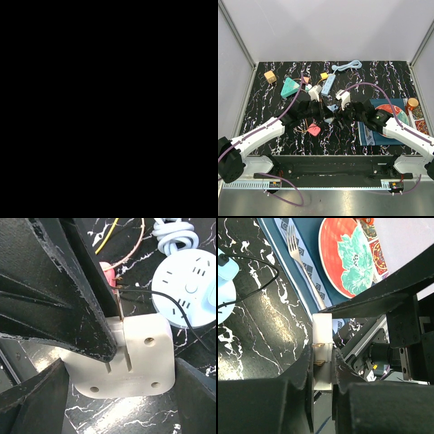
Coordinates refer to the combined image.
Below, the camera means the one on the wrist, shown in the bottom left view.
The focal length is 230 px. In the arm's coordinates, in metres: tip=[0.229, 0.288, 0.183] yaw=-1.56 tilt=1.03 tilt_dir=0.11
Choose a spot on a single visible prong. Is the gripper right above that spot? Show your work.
Single visible prong: at (119, 311)
Spot straight below the gripper: (121, 362)
Offset right in the image ≈ 0.004 m
Offset up in the image ≈ 0.027 m
Image right, in the arm's axes = (cos(yaw), sin(yaw)) = (cos(-1.56), sin(-1.56)) = (0.011, -1.000)
Image up, in the arm's axes = (-sin(yaw), cos(yaw)) = (1.000, 0.011)
Move = offset right × image right + offset up × image up = 0.004 × (0.011, -1.000) + 0.027 × (1.000, 0.011) = (0.027, -0.004) m
Target = tip + move = (0.229, 0.288) + (0.027, -0.004) = (0.256, 0.284) m
Length of the move = √(0.027² + (-0.004)²) = 0.027 m
Lined up (within 0.02 m)? 0.027 ≥ 0.02, so no
